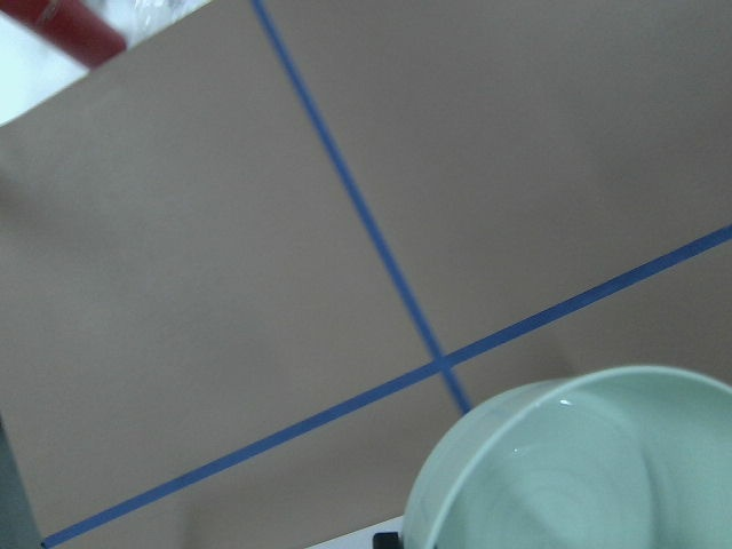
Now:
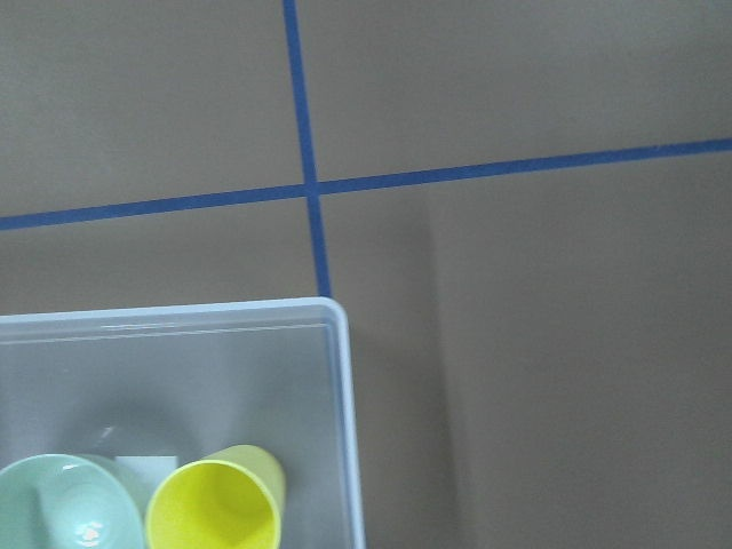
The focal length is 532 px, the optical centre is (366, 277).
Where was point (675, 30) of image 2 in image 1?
[685, 126]
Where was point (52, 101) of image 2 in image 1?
[156, 388]
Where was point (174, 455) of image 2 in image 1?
out of view
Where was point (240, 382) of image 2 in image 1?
out of view
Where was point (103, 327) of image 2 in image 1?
out of view
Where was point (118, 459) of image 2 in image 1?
out of view
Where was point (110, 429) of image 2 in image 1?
out of view
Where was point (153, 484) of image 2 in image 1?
out of view
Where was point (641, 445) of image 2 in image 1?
out of view
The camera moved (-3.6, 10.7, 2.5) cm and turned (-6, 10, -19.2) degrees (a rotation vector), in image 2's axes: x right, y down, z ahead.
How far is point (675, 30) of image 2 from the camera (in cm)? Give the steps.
Match in image 1: (685, 126)
Lens distortion: small
Corrected for the turn = (685, 126) rotated by (6, -10, 19.2) degrees = (614, 174)
Disparity in y = 174 - 30 = 144 px
Pixels from centre = 174 - 277 = -103 px
Depth = (focal length · move down - pixels from centre · move ahead) / disparity = (532 · 10.7 - (-103) · 2.5) / 144 = (5692.4 - (-257.5)) / 144 = 5949.9 / 144 = 41.3 cm
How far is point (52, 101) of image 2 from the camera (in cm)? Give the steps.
Match in image 1: (156, 388)
Lens distortion: small
Corrected for the turn = (156, 388) rotated by (6, -10, 19.2) degrees = (25, 242)
Disparity in y = 242 - 101 = 141 px
Pixels from centre = 242 - 277 = -35 px
Depth = (focal length · move down - pixels from centre · move ahead) / disparity = (532 · 10.7 - (-35) · 2.5) / 141 = (5692.4 - (-87.5)) / 141 = 5779.9 / 141 = 41.0 cm
